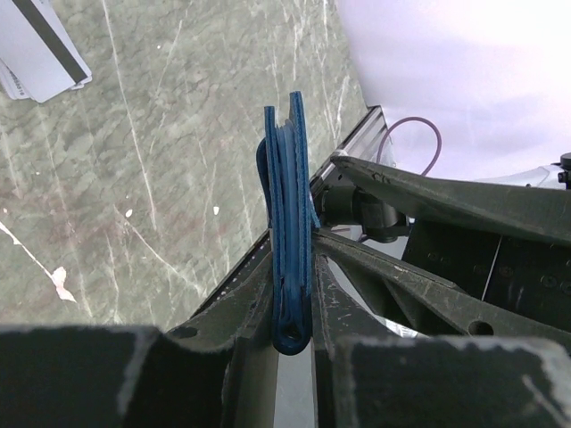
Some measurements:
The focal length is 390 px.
Query: Taking 2 inches as the threshold, is pixel [367, 256] beyond it from the camera?
Result: Yes
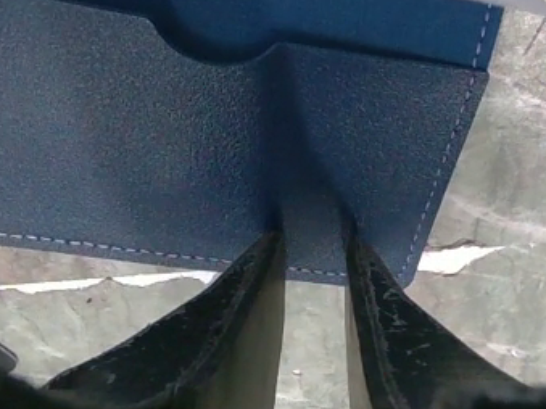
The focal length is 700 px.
Query: Taking 9 inches as the threshold, is pixel [426, 144] beyond it from the camera?
Result: No
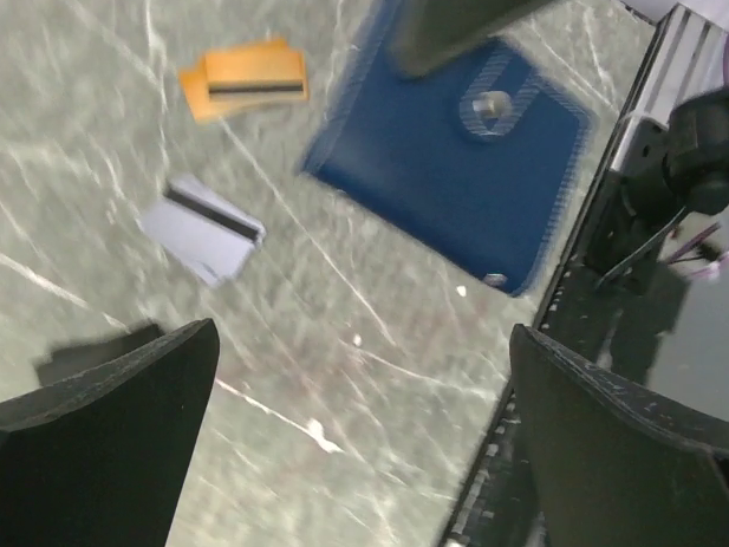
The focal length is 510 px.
Query: Taking 40 inches as the threshold, is pixel [707, 17] beyond it from the camera?
Result: No
